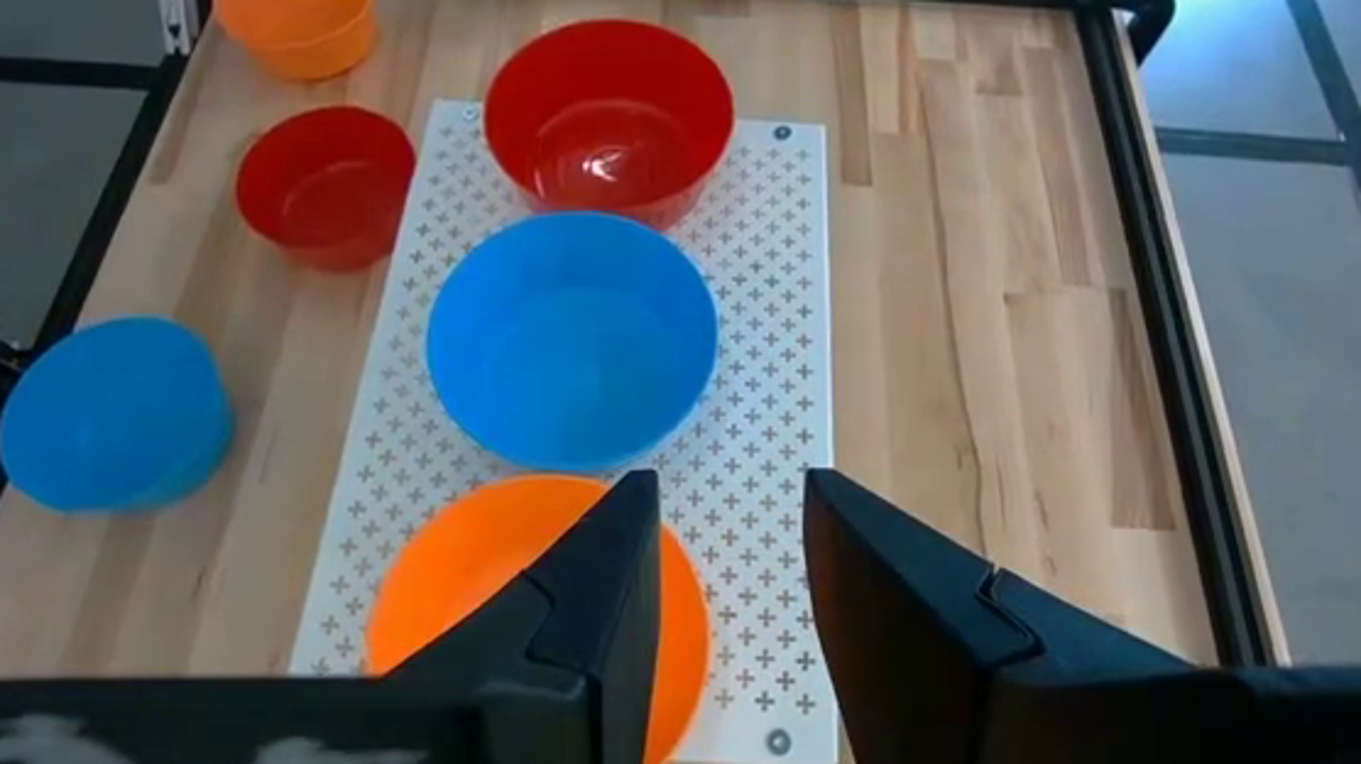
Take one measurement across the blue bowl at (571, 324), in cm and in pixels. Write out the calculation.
Physical size ≈ 11.8 cm
Opposite edges: (427, 342), (715, 342)
Apparent size = 715 - 427 = 288 px
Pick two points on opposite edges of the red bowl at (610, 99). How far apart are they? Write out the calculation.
Physical size ≈ 12.0 cm
Opposite edges: (486, 100), (727, 138)
Apparent size = sqrt((727 - 486)^2 + (138 - 100)^2) = 244 px
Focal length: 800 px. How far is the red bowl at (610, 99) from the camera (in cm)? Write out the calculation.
Distance = focal length * physical size / apparent size = 800 * 12.0 / 244 = 39.3 cm
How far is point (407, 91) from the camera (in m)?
0.617
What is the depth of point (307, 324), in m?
0.529
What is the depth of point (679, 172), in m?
0.413
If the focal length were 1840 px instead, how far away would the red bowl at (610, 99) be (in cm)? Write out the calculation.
Distance = focal length * physical size / apparent size = 1840 * 12.0 / 244 = 90.5 cm
